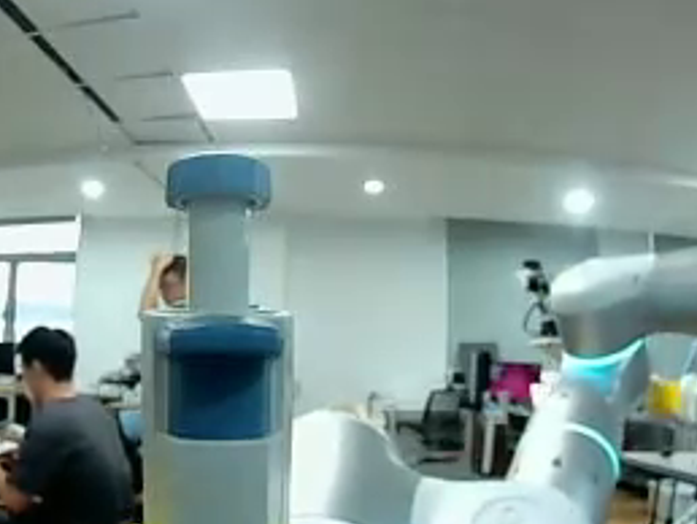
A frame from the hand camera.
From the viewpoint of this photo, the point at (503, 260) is 225 in away.
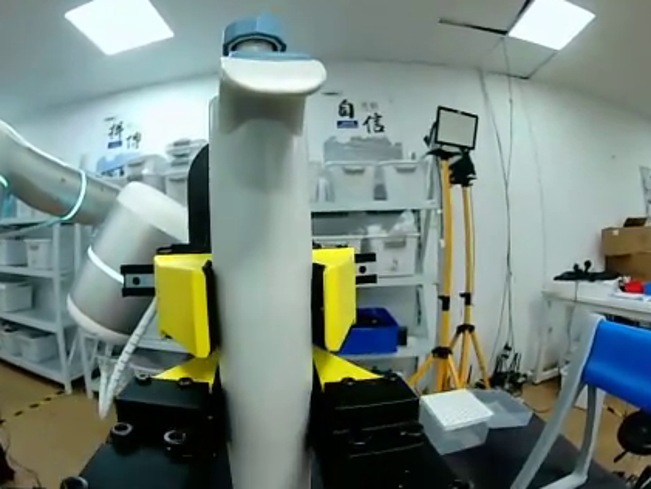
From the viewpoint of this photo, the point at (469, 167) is 71 in away.
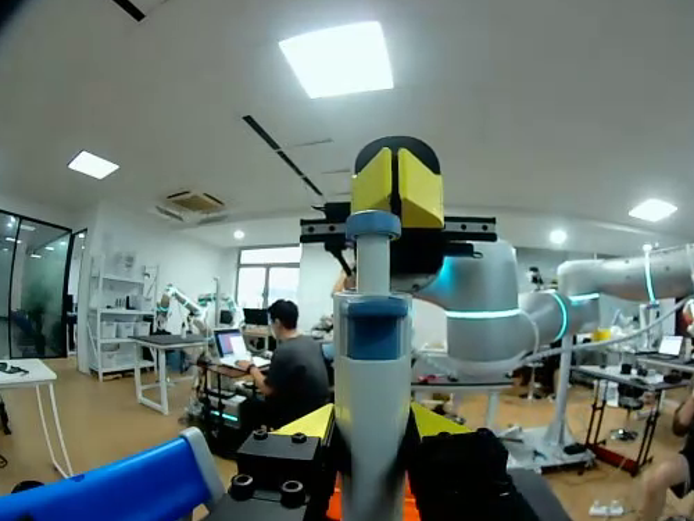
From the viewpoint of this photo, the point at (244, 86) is 69 in away.
